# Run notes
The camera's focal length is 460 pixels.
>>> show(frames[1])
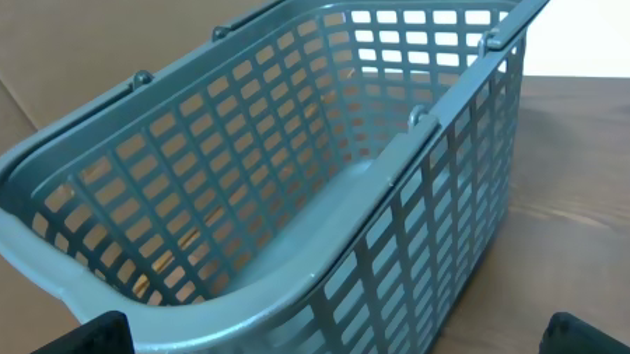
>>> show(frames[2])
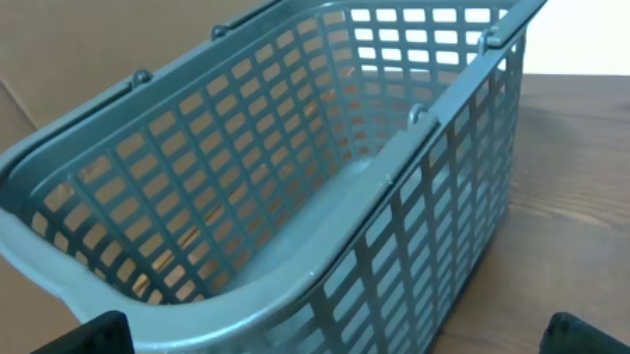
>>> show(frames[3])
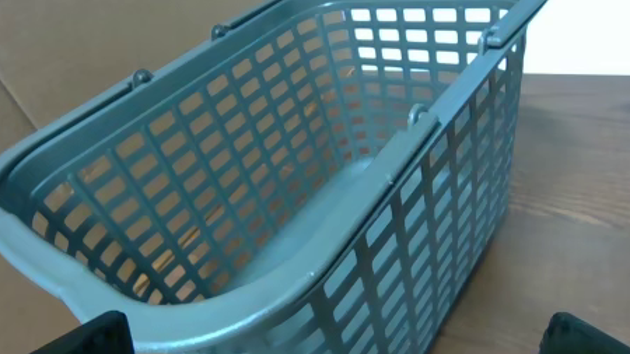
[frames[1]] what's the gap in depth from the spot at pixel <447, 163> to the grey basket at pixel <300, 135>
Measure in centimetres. 31.6 cm
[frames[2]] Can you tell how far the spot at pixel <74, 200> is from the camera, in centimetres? 38.6 cm
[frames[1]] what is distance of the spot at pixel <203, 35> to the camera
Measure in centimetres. 63.1 cm
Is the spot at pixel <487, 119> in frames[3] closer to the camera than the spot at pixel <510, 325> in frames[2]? yes
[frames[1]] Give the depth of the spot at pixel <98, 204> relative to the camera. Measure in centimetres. 40.2 cm
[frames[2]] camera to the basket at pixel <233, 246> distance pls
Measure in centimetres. 53.7 cm
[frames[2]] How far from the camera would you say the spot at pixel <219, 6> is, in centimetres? 64.0 cm
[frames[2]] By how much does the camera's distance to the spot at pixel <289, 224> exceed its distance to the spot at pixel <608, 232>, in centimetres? 12.4 cm
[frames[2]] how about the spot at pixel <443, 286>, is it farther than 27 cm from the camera yes
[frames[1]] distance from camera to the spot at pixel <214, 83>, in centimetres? 49.2 cm
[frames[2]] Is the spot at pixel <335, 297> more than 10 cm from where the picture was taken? yes
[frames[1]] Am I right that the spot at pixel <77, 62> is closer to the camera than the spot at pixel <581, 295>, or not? no
